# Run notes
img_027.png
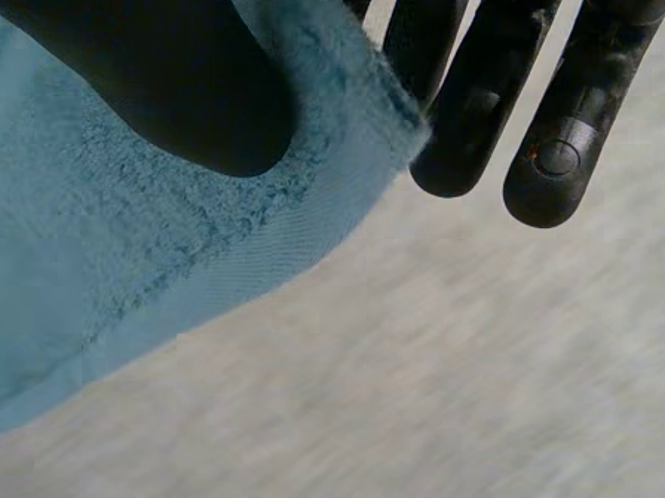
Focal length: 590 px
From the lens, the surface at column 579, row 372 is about 67 centimetres away.
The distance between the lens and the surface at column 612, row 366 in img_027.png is 68 centimetres.
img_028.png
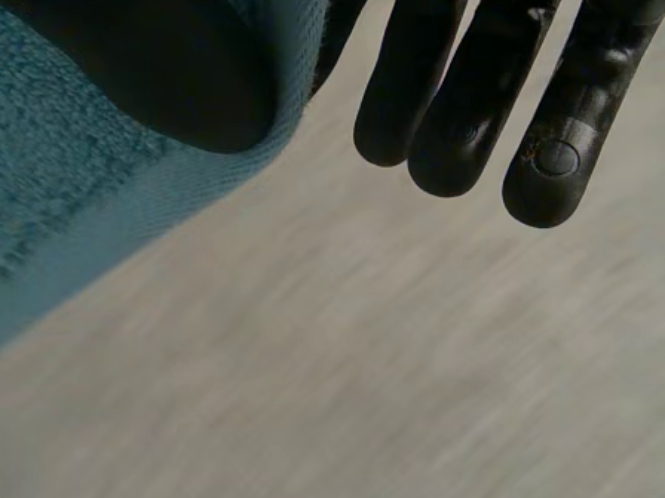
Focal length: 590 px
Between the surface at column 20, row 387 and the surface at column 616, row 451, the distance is 66 centimetres.
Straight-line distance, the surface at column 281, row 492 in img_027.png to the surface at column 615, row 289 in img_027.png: 44 centimetres.
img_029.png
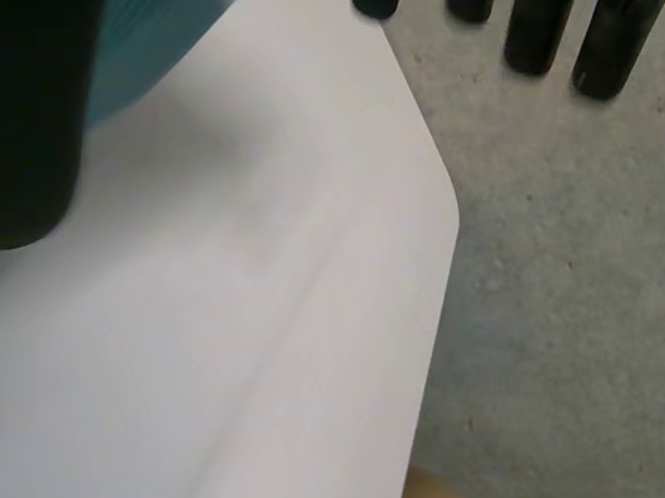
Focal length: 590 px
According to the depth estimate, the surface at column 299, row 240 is 29 centimetres from the camera.
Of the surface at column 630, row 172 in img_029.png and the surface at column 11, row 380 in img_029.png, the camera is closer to the surface at column 11, row 380 in img_029.png.
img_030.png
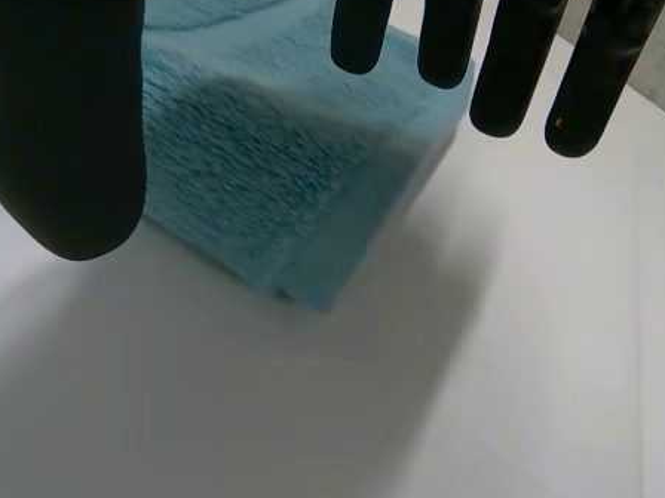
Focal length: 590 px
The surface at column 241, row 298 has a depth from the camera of 15 centimetres.
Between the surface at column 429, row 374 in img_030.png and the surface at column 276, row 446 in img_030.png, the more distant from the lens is the surface at column 429, row 374 in img_030.png.
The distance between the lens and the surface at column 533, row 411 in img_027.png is 66 centimetres.
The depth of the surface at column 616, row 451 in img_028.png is 71 centimetres.
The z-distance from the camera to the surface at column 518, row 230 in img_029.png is 60 centimetres.
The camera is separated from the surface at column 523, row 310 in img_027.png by 66 centimetres.
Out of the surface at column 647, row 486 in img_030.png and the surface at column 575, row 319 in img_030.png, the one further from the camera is the surface at column 575, row 319 in img_030.png.
